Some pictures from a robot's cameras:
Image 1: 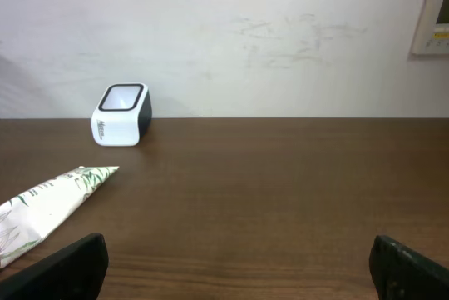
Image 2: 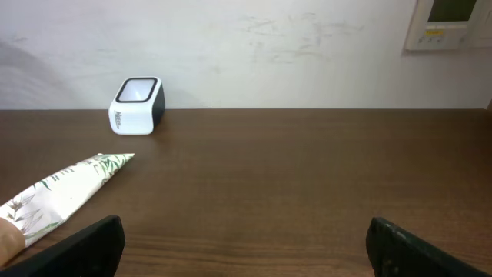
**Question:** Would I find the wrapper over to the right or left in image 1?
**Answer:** left

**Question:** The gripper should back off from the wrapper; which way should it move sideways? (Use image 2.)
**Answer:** right

